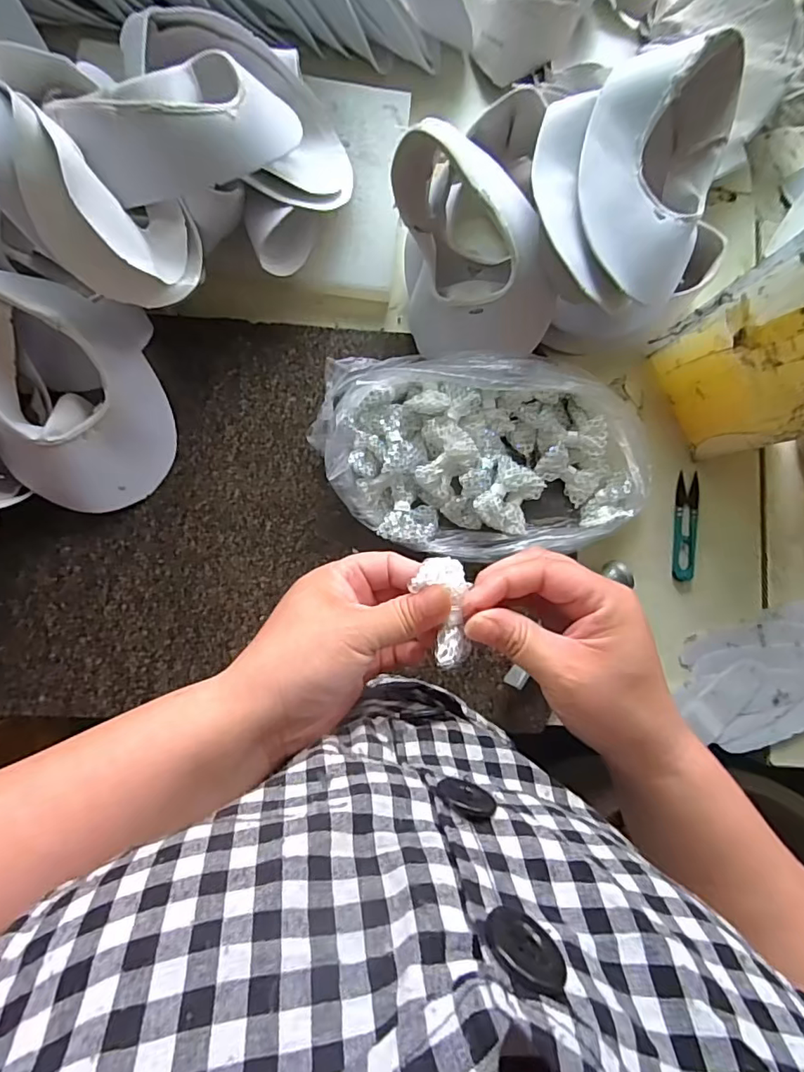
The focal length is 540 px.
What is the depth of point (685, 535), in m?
0.50
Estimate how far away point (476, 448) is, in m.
0.43
